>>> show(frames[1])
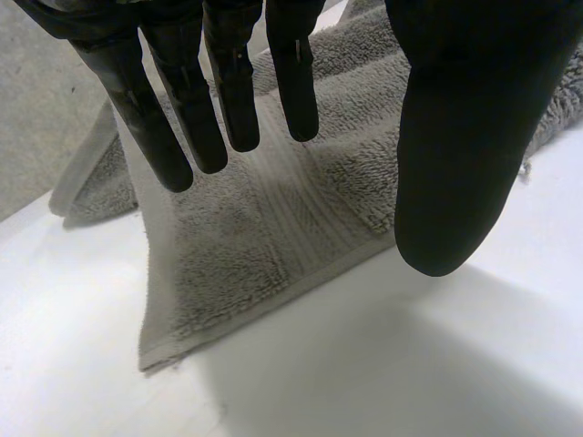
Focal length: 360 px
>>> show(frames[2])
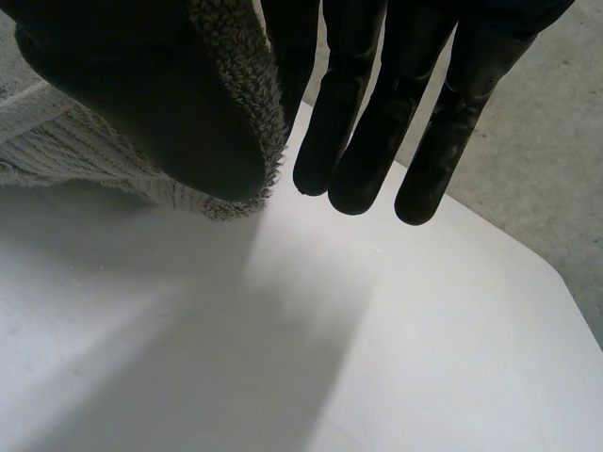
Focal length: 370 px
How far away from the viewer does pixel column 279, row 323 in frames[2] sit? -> 20.4 cm
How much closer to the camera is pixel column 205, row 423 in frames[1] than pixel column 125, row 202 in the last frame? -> 11.3 cm
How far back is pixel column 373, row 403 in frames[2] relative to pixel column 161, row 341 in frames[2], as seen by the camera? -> 3.1 cm
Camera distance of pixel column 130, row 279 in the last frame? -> 17.9 cm
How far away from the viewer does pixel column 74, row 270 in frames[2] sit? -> 16.8 cm
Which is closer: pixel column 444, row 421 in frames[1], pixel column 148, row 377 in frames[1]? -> pixel column 444, row 421 in frames[1]
